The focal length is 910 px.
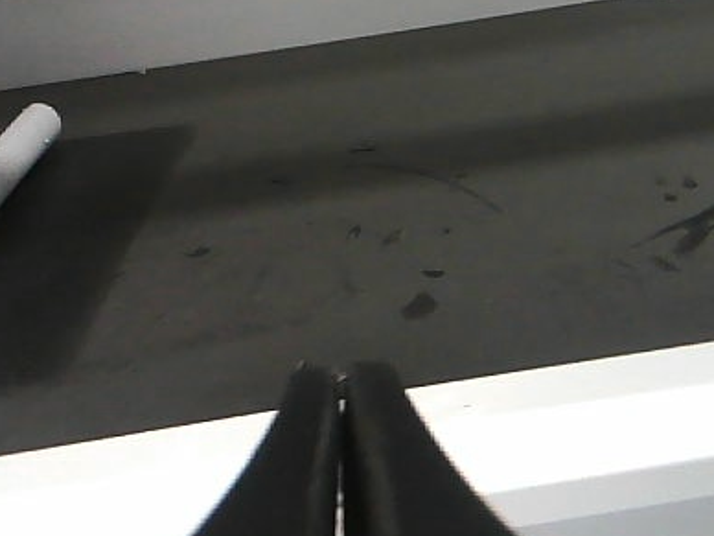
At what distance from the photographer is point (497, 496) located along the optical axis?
346 mm

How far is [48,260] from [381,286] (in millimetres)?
234

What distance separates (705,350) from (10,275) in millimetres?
420

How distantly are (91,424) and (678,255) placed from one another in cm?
32.2

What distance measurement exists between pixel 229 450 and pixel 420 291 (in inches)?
6.64

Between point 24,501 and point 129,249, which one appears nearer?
point 24,501

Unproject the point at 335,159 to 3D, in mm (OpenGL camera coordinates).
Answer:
(-17, 85, -701)

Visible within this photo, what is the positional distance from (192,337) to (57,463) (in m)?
0.12

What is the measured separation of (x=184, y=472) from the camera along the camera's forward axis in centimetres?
36.2

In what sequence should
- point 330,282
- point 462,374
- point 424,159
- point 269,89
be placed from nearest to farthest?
point 462,374, point 330,282, point 424,159, point 269,89

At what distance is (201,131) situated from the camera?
2.648 feet

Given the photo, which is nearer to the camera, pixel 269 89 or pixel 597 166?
pixel 597 166

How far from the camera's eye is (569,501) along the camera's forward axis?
0.35 m

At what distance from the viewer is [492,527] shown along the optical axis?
8.0 cm

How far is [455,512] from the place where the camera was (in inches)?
3.25

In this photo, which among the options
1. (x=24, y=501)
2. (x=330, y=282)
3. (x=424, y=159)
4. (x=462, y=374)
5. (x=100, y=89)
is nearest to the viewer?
(x=24, y=501)

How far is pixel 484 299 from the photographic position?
0.49m

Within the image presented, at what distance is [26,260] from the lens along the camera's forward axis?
0.60 m

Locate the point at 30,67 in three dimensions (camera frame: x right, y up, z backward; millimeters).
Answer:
(-376, 230, -1019)

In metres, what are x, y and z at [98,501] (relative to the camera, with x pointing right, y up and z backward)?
(-0.100, -0.090, -0.355)

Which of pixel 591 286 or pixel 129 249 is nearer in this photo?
pixel 591 286

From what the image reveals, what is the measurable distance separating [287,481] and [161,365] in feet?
1.28

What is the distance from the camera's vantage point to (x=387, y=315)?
48.3cm
